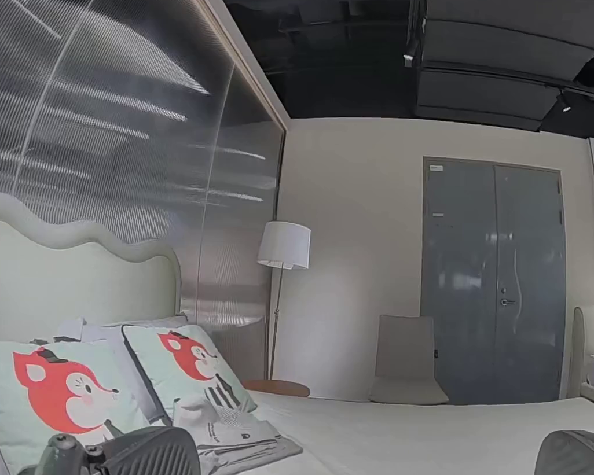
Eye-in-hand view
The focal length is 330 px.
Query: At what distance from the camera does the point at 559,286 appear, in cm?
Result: The point at 559,286 sits about 234.5 cm away.
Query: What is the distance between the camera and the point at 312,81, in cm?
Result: Its depth is about 344.7 cm.
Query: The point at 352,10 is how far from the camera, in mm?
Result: It's 3017 mm away.
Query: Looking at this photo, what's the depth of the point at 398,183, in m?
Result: The depth is 2.954 m.
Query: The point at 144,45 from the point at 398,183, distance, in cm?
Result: I'd say 237.8 cm.
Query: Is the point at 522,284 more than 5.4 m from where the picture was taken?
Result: No.
